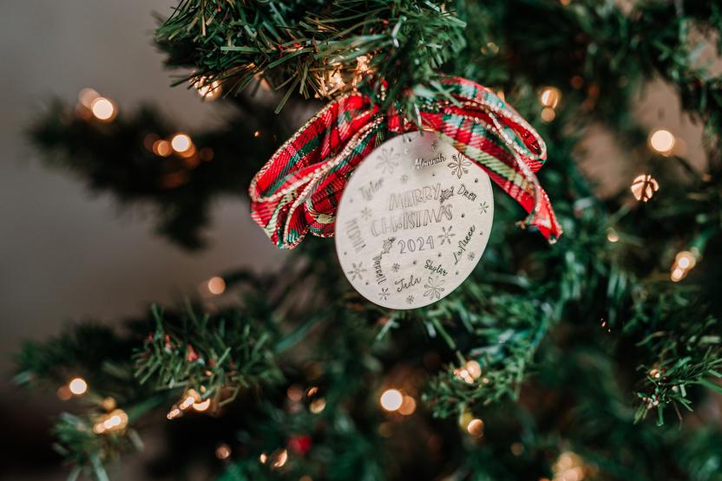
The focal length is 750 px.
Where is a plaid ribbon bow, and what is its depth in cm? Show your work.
Position in the image: (364, 129)
Edges: (250, 184), (539, 137)
Apparent size = √((539 − 250)² + (184 − 137)²) = 293 px
Real size ≈ 13.7 cm
Distance from the camera = focal length × real size / apparent size = 750 × 13.7 / 293 = 35.1 cm
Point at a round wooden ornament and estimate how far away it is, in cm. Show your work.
Position in the image: (412, 222)
Edges: (377, 303), (447, 142)
Apparent size = √((447 − 377)² + (303 − 142)²) = 176 px
Real size ≈ 8.1 cm
Distance from the camera = focal length × real size / apparent size = 750 × 8.1 / 176 = 34.5 cm
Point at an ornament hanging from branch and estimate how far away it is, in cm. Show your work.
Position in the image: (403, 187)
Edges: (252, 211), (544, 161)
Apparent size = √((544 − 252)² + (211 − 161)²) = 296 px
Real size ≈ 13.7 cm
Distance from the camera = focal length × real size / apparent size = 750 × 13.7 / 296 = 34.7 cm
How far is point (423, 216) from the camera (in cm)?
34.5
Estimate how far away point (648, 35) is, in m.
0.438
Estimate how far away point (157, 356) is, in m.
0.390
